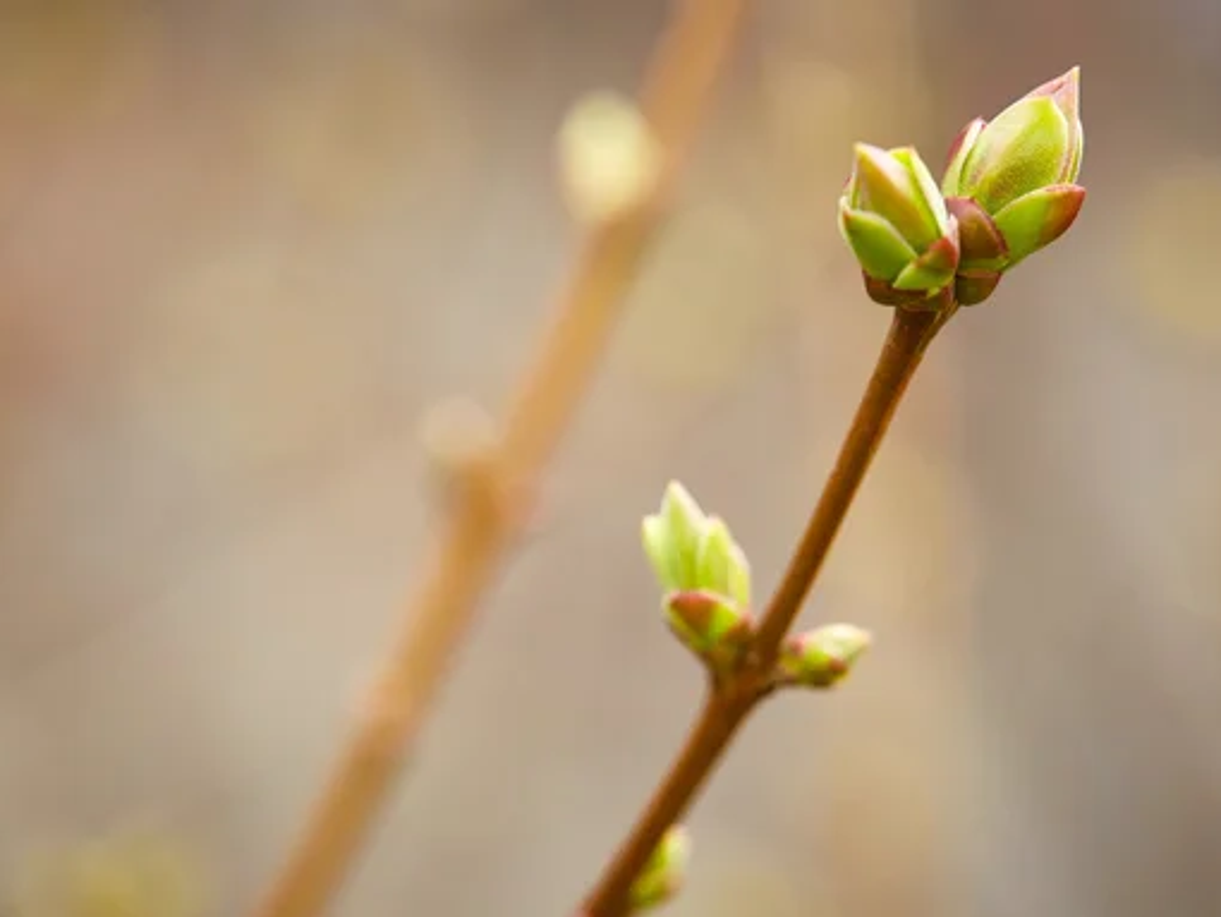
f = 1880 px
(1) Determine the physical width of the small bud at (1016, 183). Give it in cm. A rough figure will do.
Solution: approx. 1 cm
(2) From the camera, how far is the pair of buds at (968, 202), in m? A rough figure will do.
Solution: approx. 0.13 m
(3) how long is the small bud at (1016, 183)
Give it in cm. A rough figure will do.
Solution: approx. 2 cm
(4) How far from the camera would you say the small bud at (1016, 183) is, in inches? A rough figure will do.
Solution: approx. 5 in
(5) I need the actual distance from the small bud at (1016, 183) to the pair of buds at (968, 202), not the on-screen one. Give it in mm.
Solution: approx. 4 mm
